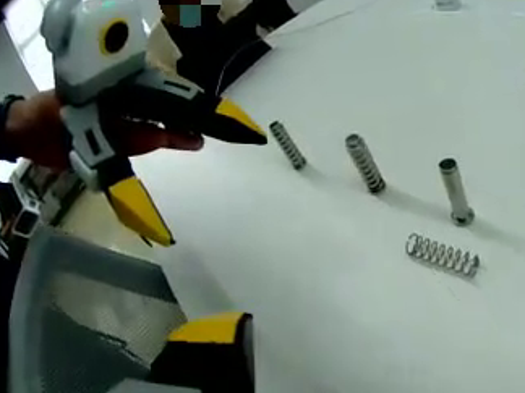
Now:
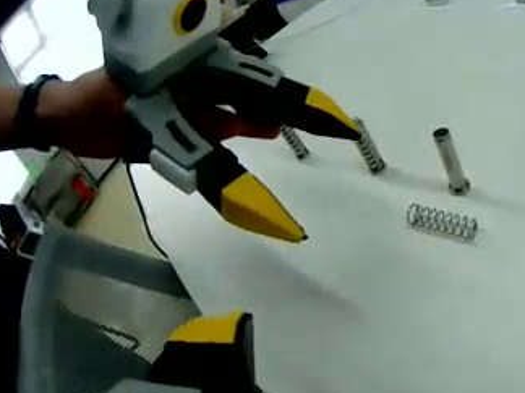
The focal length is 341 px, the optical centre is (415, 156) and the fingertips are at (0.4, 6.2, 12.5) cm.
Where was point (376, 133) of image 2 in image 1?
[375, 149]
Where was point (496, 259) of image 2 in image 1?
[498, 297]
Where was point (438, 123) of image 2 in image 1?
[445, 152]
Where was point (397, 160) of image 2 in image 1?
[399, 181]
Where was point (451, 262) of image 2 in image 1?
[451, 297]
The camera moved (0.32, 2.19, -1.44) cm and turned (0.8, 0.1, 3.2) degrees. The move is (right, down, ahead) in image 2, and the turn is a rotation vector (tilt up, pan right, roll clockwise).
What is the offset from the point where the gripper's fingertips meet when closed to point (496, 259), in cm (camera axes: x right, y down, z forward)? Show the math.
Same point in image 1: (498, 297)
Lens distortion: too large to triangulate
Depth ≈ 20.9 cm
Right of the camera ≈ 5.2 cm
Down from the camera ≈ 6.7 cm
From the fingertips = (right, down, depth) − fingertips = (5.2, 6.7, 20.9) − (0.4, 6.2, 12.5) = (4.8, 0.5, 8.4) cm
Between the fingers? no
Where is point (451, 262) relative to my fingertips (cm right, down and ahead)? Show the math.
Same point in image 1: (451, 297)
Lens distortion: too large to triangulate
Depth ≈ 21.9 cm
Right of the camera ≈ 2.4 cm
Down from the camera ≈ 7.1 cm
From the fingertips = (right, down, depth) − fingertips = (2.4, 7.1, 21.9) − (0.4, 6.2, 12.5) = (2.0, 0.9, 9.4) cm
Between the fingers? no
